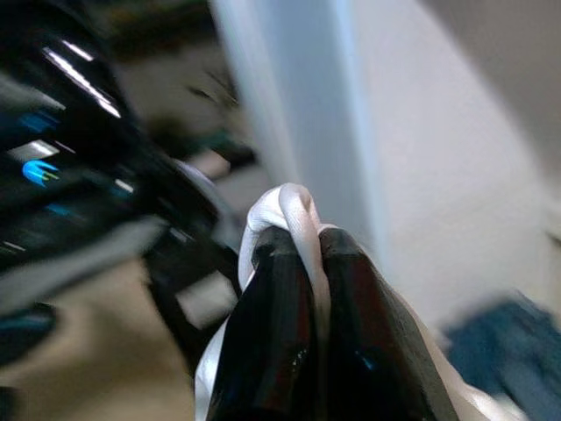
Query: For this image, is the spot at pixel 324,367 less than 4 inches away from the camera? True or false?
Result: true
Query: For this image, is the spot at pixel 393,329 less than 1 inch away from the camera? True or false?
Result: false
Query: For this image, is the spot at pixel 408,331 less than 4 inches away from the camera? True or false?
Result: true
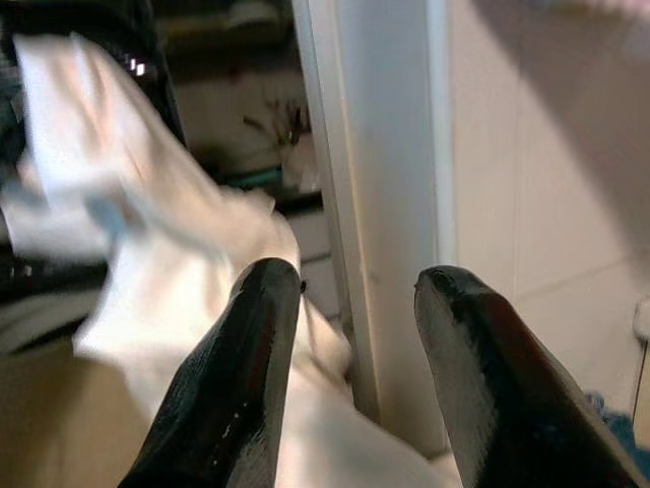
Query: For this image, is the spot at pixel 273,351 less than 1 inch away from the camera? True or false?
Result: false
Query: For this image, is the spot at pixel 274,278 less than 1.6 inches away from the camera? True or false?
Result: false
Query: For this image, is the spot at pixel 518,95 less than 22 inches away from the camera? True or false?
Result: true
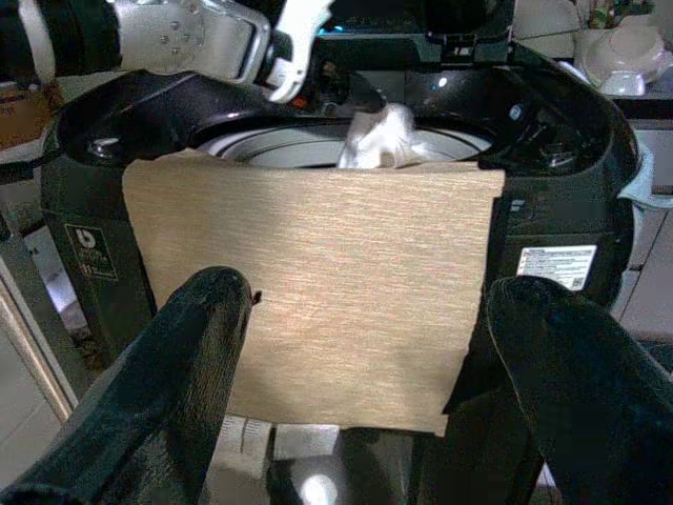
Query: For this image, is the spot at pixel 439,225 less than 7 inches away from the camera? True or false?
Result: false
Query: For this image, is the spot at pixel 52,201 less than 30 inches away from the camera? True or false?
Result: true
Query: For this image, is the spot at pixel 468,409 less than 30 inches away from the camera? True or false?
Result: true
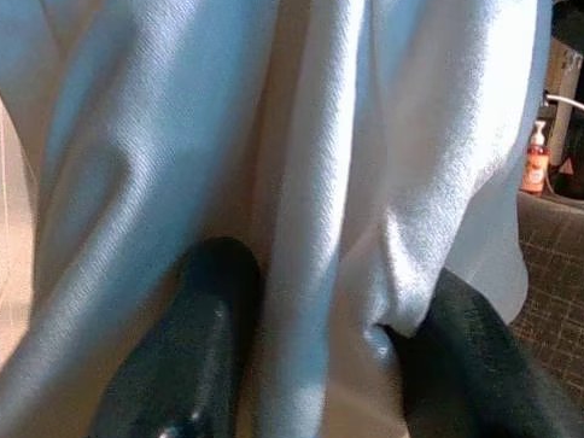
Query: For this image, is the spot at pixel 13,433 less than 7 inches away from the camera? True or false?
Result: true
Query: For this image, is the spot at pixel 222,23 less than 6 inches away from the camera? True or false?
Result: true
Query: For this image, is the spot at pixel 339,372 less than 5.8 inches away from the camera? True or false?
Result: true
